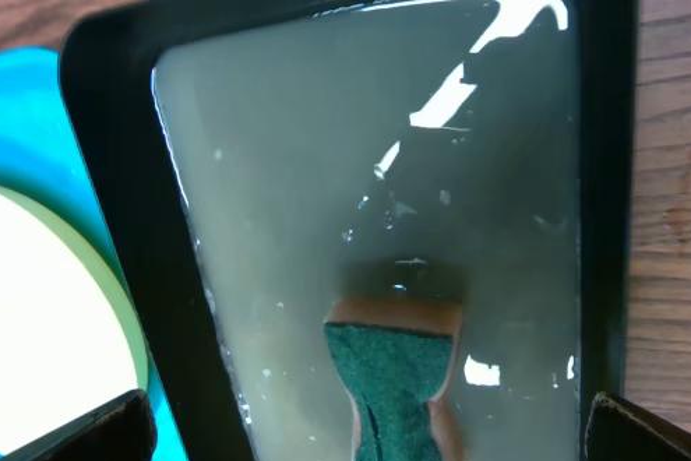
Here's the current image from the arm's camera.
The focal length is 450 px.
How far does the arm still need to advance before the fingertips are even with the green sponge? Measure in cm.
The along-axis distance from the fingertips to the green sponge works out to 7 cm.
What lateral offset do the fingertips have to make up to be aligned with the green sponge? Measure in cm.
To be in line with the green sponge, the fingertips should slide 1 cm to the right.
